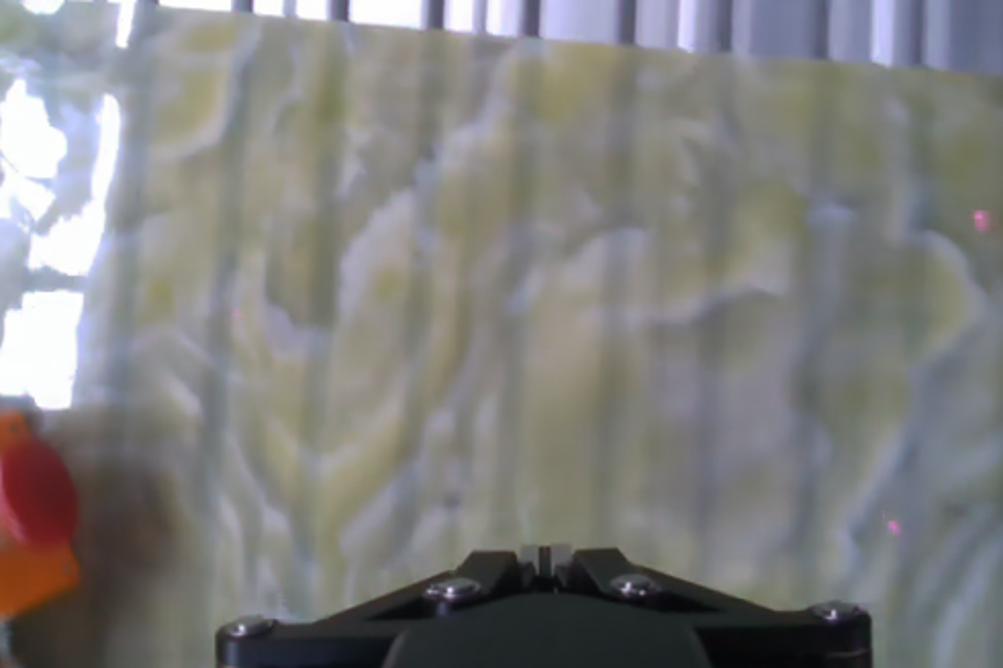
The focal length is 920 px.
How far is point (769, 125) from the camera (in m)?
0.365
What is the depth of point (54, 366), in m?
0.367
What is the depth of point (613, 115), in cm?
36.7
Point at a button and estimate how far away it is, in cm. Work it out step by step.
Location: (27, 497)
Opposite edges: (6, 450), (67, 547)
Span in pixels = sqrt((67 - 6)^2 + (547 - 450)^2) = 115 px
Real span ≈ 4.0 cm
Depth = focal length * real span / span in pixels = 920 * 4.0 / 115 = 32.0 cm
